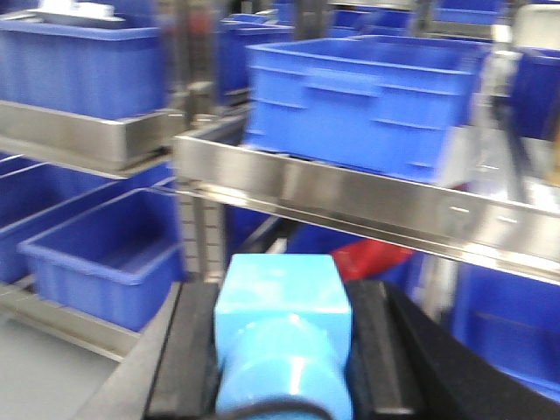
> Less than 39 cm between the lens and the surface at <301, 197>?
no
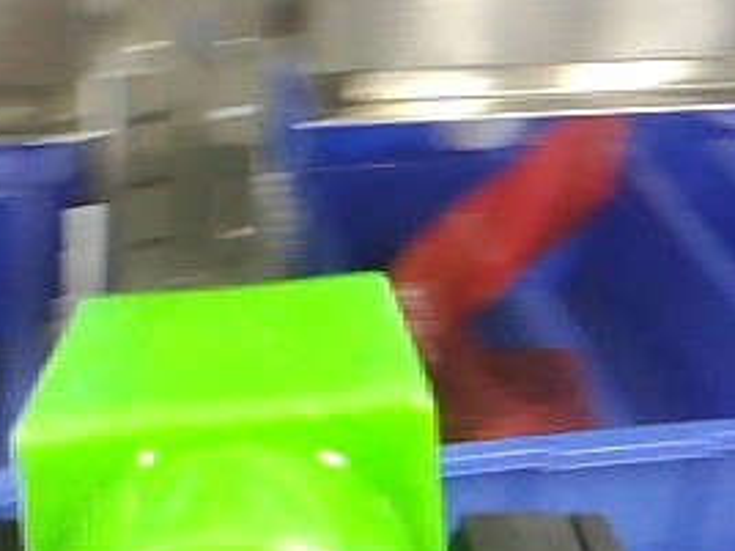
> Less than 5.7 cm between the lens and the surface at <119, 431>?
no
